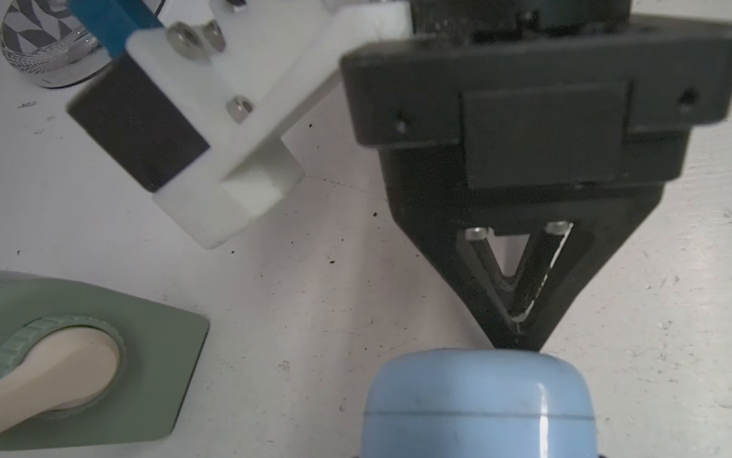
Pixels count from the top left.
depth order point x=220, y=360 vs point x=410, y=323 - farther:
point x=220, y=360
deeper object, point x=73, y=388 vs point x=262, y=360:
point x=262, y=360
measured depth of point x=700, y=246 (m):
0.128
